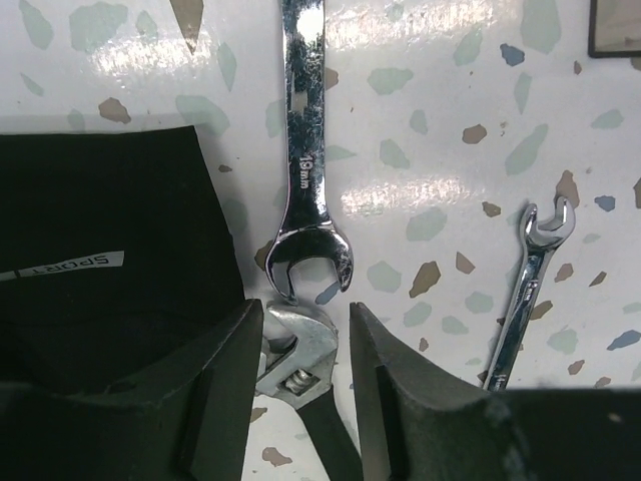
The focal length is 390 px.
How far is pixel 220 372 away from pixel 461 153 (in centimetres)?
13.0

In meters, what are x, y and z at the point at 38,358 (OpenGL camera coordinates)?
(-0.128, -0.051, -0.171)

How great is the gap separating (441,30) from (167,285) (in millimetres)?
147

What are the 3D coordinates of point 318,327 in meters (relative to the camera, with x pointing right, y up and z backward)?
(-0.004, -0.039, -0.181)

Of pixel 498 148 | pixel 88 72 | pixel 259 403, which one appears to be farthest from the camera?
pixel 259 403

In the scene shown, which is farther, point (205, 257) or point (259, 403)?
point (259, 403)

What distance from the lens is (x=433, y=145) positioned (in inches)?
6.32

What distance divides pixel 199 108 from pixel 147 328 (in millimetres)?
97

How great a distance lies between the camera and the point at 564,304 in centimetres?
20.1

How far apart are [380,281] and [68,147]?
13.5cm

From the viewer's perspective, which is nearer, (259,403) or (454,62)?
(454,62)

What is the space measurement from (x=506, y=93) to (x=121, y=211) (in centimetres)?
15.7

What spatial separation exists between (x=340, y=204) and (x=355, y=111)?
38 millimetres

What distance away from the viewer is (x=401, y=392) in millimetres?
65

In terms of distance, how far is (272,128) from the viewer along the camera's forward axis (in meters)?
0.15

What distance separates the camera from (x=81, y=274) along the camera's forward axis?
0.16 meters

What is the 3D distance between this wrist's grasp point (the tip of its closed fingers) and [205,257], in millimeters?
45

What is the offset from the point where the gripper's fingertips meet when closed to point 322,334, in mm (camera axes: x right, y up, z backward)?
(6, -18, -35)

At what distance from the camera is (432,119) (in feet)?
0.51

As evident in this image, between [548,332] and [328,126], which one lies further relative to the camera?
[548,332]

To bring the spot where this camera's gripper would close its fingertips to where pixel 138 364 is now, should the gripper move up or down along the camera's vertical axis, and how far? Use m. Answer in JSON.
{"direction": "down", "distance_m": 0.031}

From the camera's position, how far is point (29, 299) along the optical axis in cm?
16.2

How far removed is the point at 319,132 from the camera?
0.498 ft

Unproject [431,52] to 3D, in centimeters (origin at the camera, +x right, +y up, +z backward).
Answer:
(3.9, 7.2, -14.6)

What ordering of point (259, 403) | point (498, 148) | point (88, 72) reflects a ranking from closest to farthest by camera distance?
1. point (88, 72)
2. point (498, 148)
3. point (259, 403)

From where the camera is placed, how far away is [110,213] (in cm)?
14.7

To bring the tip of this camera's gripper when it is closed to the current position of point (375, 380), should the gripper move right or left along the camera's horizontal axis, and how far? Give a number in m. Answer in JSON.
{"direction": "right", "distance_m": 0.018}
